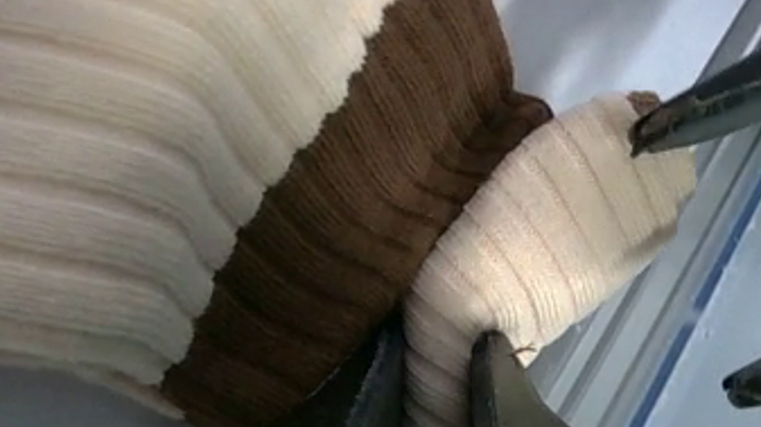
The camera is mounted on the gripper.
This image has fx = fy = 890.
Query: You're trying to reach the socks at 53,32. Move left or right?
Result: Left!
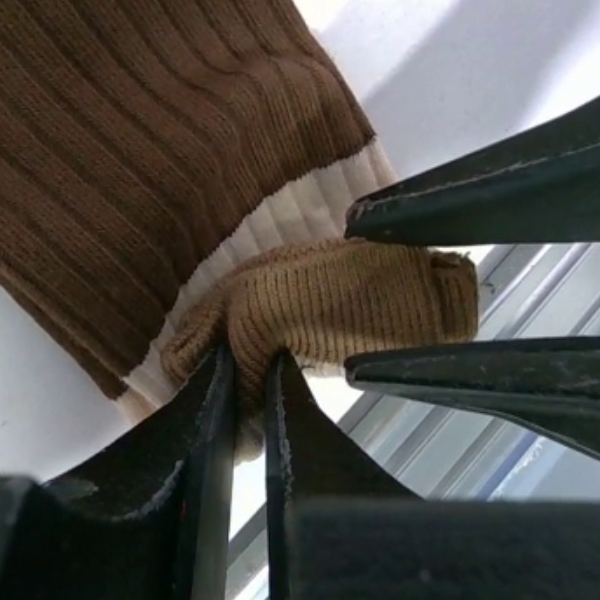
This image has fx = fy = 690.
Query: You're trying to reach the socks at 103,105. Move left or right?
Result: Left!
